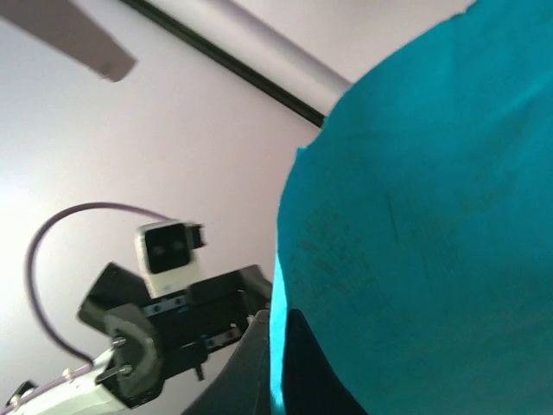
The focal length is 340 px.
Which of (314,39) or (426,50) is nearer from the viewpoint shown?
(426,50)

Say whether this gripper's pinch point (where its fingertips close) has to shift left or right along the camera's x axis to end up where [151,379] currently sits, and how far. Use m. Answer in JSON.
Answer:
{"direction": "left", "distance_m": 0.093}

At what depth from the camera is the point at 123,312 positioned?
25.6 cm

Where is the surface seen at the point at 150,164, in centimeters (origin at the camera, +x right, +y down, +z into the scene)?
(-31.1, -10.2, 83.7)

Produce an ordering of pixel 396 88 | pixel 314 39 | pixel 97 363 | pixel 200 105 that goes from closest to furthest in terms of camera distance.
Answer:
1. pixel 396 88
2. pixel 97 363
3. pixel 314 39
4. pixel 200 105

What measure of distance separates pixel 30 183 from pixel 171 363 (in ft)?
2.270

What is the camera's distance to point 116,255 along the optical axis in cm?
78.3

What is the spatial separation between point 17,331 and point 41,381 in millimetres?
117

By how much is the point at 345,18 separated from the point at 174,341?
633 millimetres

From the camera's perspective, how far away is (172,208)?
33.00 inches

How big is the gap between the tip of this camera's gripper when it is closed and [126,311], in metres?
0.204

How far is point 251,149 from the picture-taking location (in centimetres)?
92.4

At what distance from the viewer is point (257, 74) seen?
93.2 cm

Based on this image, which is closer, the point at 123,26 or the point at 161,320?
the point at 161,320

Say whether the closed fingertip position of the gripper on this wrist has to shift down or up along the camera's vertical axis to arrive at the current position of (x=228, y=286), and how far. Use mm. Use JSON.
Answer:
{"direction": "down", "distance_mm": 42}

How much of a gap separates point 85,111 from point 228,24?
1.315 feet

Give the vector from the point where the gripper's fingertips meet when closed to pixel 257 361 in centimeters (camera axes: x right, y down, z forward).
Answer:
(-0.5, -0.2, -3.1)

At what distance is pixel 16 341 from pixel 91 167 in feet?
1.326

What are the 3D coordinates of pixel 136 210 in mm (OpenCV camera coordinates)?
(-335, 11, 806)

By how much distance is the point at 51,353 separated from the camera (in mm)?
722

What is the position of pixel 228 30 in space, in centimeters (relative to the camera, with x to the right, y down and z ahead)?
(-11.7, -42.9, 82.4)

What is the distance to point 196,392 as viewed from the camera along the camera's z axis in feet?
2.607

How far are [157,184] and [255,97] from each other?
36.2cm

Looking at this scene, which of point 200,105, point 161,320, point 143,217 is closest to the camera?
point 161,320

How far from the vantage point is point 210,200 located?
87.0cm

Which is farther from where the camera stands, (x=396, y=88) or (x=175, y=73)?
(x=175, y=73)

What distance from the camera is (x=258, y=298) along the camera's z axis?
29.4 cm
